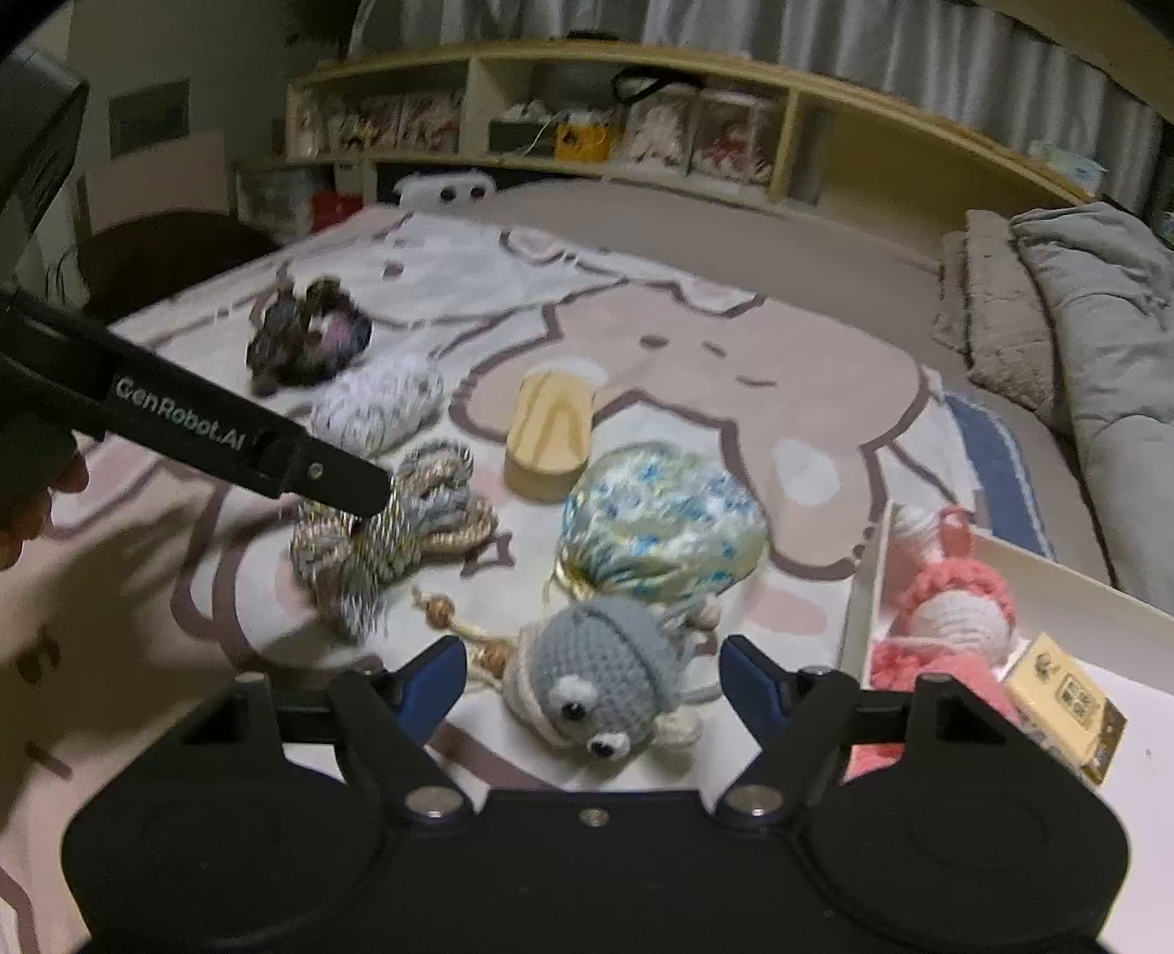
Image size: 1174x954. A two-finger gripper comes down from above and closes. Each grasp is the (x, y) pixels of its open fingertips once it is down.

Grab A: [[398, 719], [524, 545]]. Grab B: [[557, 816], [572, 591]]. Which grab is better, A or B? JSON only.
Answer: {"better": "B", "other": "misses"}

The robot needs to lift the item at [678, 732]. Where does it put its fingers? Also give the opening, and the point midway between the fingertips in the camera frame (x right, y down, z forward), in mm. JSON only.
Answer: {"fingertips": [[567, 598], [610, 814]], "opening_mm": 83, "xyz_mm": [-5, 62, 175]}

